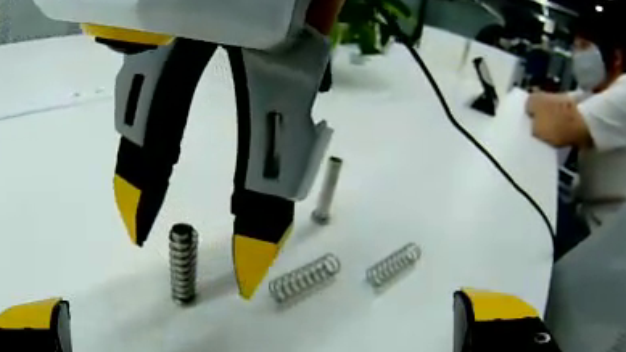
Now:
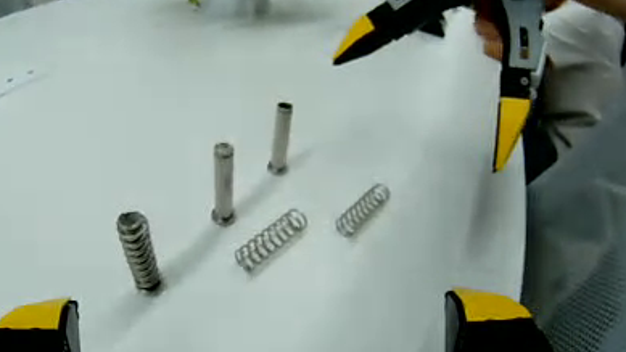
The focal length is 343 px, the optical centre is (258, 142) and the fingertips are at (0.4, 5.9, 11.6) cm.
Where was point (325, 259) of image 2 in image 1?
[352, 304]
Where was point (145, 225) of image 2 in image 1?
[195, 239]
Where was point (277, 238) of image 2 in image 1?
[311, 277]
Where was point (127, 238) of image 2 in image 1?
[177, 246]
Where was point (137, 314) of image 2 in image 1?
[169, 322]
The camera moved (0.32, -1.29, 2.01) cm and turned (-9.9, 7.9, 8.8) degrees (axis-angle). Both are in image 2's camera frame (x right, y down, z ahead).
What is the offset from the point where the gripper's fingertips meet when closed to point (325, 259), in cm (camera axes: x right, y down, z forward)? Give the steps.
Same point in image 1: (352, 304)
Lens distortion: too large to triangulate
Depth ≈ 20.8 cm
Right of the camera ≈ 4.3 cm
Down from the camera ≈ 7.5 cm
From the fingertips = (right, down, depth) - fingertips = (4.3, 7.5, 20.8) - (0.4, 5.9, 11.6) = (3.9, 1.6, 9.2) cm
Would closing now pinch that exact spot? no
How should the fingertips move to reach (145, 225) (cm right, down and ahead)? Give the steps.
Same point in image 1: (195, 239)
Lens distortion: small
Corrected for the turn = (195, 239) rotated by (9.9, -7.9, -8.8) degrees = (159, 192)
Disparity in y = 192 - 225 = -33 px
Pixels from centre = 192 - 142 = 50 px
Depth = (focal length * move down - pixels from centre * move ahead) / disparity = (343 * (-1.29) - 50 * 2.01) / (-33) = (-442.47 - 100.5) / (-33) = -542.97 / (-33) = 16.5 cm
Right of the camera ≈ -5.7 cm
Down from the camera ≈ 4.2 cm
From the fingertips = (right, down, depth) - fingertips = (-5.7, 4.2, 16.5) - (0.4, 5.9, 11.6) = (-6.1, -1.7, 4.9) cm
Would closing now pinch that exact spot? no
